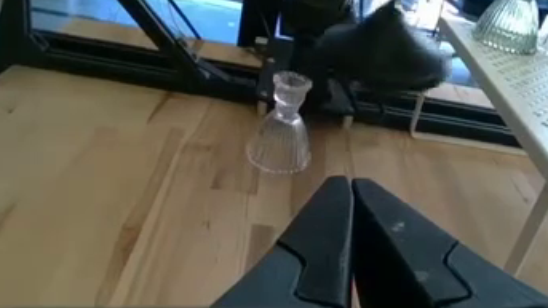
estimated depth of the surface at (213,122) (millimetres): 593
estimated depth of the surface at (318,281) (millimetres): 64
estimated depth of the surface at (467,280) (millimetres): 63
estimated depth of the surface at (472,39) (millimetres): 515
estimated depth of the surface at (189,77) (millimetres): 634
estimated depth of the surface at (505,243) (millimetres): 491
